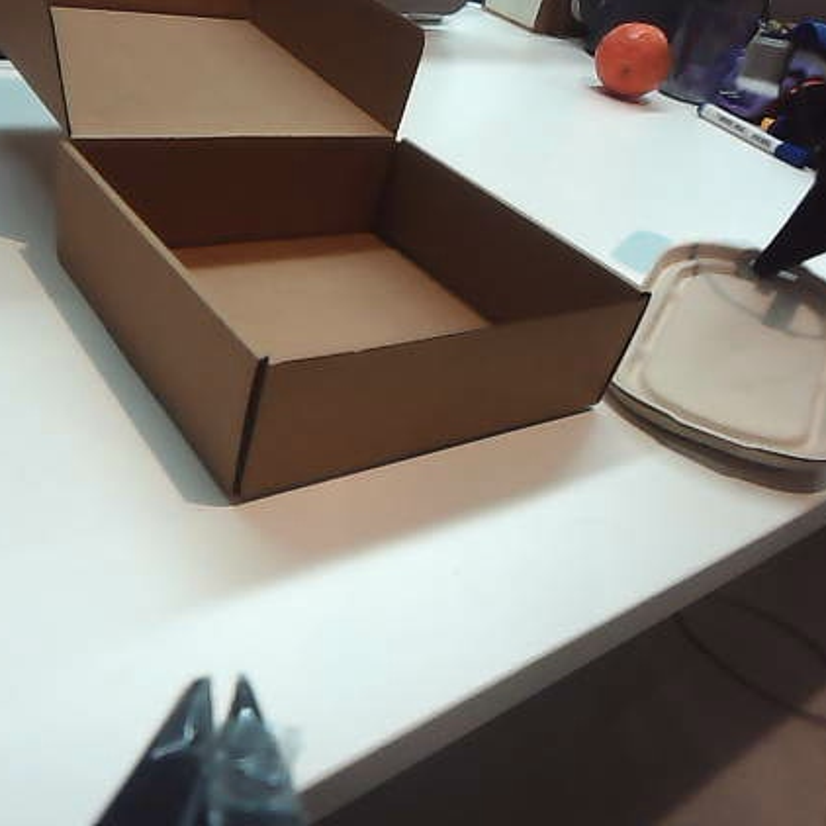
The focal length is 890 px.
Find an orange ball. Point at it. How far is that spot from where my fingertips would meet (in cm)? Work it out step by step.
Where the fingertips would meet: at (221, 714), depth: about 9.5 cm
Orange ball: at (633, 59), depth: about 94.7 cm
Forward = object depth - fingertip depth = 94.7 - 9.5 = 85.2 cm
Right of the fingertips: about 35.4 cm
Down from the fingertips: about -35.5 cm
Total distance = sqrt(forward^2 + right^2 + down^2) = sqrt(85.2^2 + 35.4^2 + (-35.5)^2) = 98.9 cm
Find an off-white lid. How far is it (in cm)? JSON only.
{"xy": [748, 353], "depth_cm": 49.8}
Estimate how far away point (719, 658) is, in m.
1.165
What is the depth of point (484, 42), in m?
1.077
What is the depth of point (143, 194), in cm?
45.0
